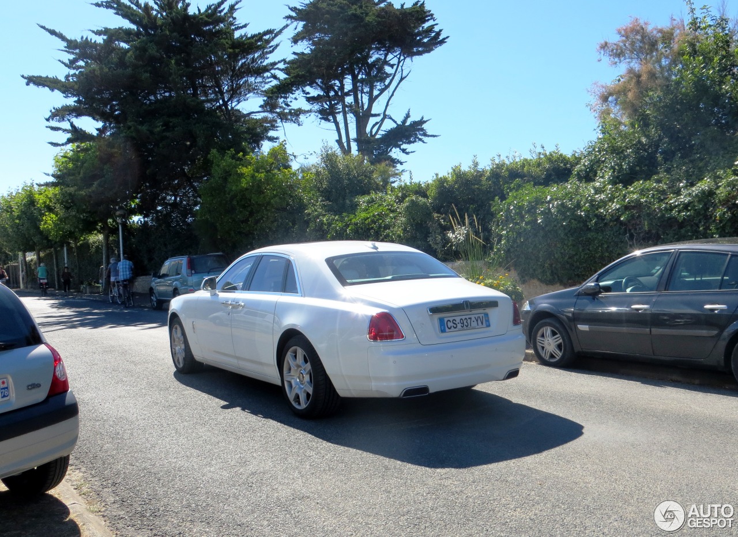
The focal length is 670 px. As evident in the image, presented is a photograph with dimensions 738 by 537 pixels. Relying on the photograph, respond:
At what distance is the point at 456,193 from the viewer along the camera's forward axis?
17.3m

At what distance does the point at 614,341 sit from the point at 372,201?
42.7 feet

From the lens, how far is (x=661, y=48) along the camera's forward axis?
28.8 metres

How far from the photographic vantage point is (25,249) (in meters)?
47.4

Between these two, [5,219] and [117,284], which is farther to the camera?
[5,219]

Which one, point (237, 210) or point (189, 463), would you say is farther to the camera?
point (237, 210)

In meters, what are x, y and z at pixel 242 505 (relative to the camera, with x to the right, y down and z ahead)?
(-0.77, 1.44, 4.05)

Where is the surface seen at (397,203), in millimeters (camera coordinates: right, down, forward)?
(802, -1823, 18812)

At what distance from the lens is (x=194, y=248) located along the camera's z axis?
30.4m

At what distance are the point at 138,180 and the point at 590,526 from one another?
2715cm

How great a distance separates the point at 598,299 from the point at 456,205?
9.77m

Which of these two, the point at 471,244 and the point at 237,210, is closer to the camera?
the point at 471,244

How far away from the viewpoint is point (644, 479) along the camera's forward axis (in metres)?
4.22

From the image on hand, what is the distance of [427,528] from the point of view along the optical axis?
11.8ft

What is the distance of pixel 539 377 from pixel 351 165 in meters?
16.7

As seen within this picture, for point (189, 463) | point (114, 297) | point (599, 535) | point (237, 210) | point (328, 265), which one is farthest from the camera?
point (114, 297)

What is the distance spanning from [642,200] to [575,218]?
48.8 inches

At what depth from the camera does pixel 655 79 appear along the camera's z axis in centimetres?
2370

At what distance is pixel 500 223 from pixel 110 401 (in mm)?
9002

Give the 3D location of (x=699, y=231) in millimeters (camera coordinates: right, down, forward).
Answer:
(5343, -592, 10812)

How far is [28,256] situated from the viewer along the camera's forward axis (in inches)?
2295

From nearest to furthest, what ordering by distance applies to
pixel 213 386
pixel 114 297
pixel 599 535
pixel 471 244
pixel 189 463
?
pixel 599 535 < pixel 189 463 < pixel 213 386 < pixel 471 244 < pixel 114 297

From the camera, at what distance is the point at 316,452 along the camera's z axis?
504 cm
